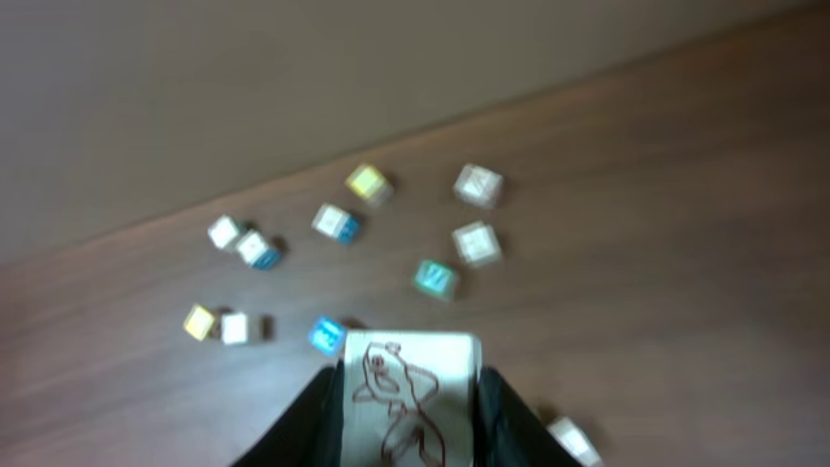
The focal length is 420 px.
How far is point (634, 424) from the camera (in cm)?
36.6
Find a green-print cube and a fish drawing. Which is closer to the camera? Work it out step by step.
Green-print cube: pixel (436, 278), depth ≈ 41.2 cm
Fish drawing: pixel (398, 387), depth ≈ 8.7 cm
Depths: 8.7 < 41.2
Closer: fish drawing
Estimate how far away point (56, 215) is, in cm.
56.3
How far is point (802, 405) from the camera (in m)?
0.34
